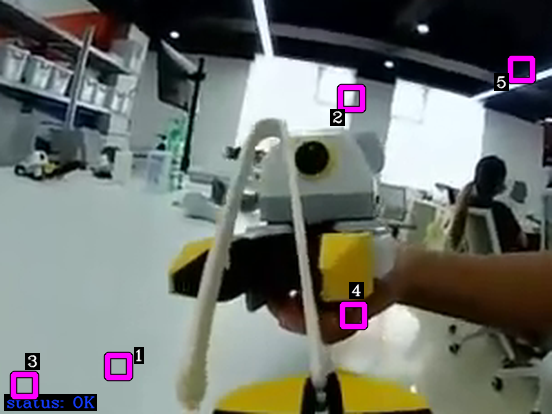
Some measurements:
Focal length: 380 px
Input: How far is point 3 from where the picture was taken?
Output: 176 millimeters
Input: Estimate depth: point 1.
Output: 231 millimeters
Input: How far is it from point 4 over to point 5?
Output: 5617 millimeters
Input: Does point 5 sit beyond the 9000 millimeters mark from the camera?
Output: nope
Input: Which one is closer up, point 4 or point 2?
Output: point 4
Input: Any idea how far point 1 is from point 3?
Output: 72 millimeters
